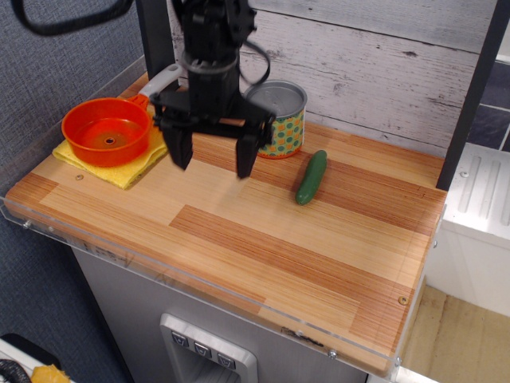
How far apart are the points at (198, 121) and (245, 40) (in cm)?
8.2
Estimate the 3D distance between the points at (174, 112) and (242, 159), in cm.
6.7
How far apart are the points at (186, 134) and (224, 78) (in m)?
0.085
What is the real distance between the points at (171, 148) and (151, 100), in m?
0.044
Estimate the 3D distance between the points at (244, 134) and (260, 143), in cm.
1.5
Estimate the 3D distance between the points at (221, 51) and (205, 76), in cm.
2.5
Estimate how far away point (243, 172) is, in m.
0.410
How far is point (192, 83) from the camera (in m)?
0.358
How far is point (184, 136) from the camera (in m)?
0.417
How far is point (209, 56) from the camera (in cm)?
33.7
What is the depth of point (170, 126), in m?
0.390
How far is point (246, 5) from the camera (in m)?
0.328
